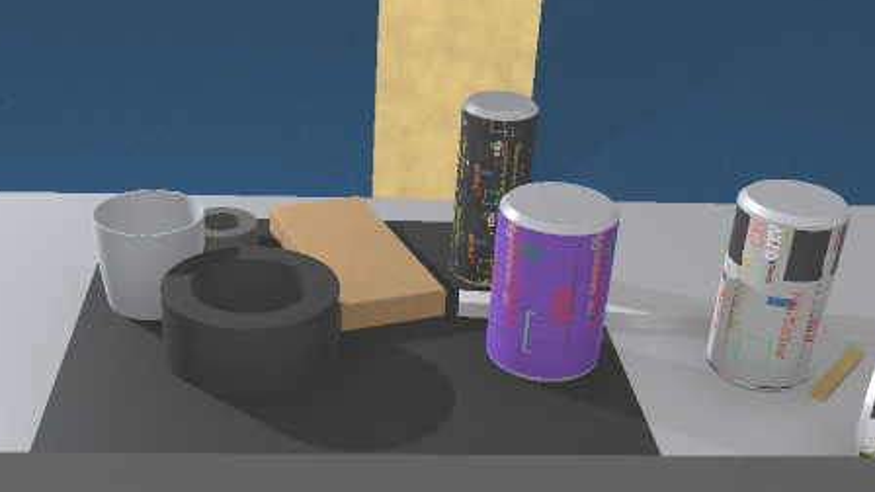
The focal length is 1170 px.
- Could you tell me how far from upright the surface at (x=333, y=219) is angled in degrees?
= 90
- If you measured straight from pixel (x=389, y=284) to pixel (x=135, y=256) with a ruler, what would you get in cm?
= 17.4
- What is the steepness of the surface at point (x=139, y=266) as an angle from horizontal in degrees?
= 85
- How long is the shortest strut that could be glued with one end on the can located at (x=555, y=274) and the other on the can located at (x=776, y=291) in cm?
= 7.1
